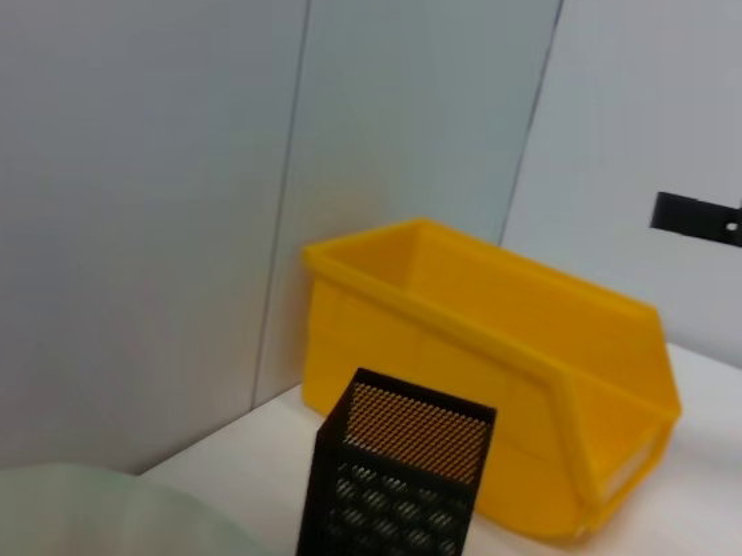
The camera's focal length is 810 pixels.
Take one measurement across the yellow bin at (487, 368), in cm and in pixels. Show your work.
Actual size ≈ 24.1 cm
Edge pixels: (307, 312), (664, 450)
Size in pixels = sqrt((664 - 307)^2 + (450 - 312)^2) = 383 px
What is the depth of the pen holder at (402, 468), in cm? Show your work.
Actual size ≈ 6.9 cm
Edge pixels: (313, 457), (475, 498)
Size in pixels = sqrt((475 - 313)^2 + (498 - 457)^2) = 167 px
Depth = focal length * actual size / size in pixels = 810 * 6.9 / 167 = 33.5 cm
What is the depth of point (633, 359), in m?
0.53
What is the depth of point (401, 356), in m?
0.50
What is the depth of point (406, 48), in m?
0.56
